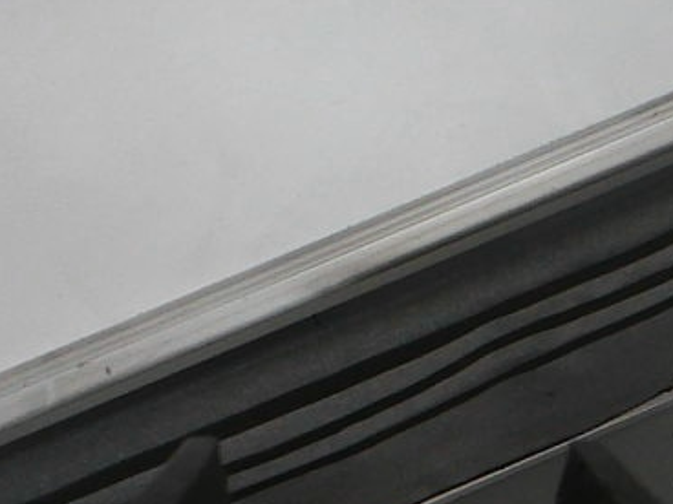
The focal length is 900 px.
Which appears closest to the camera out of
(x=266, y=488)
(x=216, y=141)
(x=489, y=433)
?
(x=216, y=141)

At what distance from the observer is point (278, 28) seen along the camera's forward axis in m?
0.273

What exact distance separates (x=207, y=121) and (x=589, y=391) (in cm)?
37.8

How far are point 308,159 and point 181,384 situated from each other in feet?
0.524

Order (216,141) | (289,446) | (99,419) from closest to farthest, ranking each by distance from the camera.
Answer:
(216,141) < (99,419) < (289,446)

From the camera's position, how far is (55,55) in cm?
26.9

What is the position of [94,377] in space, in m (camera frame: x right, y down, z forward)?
(-0.081, 0.042, 0.309)

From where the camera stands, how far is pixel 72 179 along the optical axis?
285mm

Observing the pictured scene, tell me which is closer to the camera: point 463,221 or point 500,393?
point 463,221

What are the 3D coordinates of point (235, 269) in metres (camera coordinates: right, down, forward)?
(-0.034, 0.006, 0.305)

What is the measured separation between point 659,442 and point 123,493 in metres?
0.782

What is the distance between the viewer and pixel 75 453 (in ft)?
1.394

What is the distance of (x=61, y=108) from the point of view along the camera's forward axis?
27.5 cm

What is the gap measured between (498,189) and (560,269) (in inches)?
5.26

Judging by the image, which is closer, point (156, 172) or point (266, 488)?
point (156, 172)

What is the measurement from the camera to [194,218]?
296 millimetres

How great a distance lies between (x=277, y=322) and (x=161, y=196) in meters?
0.062

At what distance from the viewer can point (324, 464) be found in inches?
20.03

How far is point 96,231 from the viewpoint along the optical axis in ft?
0.959

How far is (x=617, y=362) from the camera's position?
546 millimetres

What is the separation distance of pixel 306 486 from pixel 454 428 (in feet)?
0.308

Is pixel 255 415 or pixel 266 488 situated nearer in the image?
pixel 255 415

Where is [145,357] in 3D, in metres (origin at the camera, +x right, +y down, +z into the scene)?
(-0.064, 0.035, 0.309)
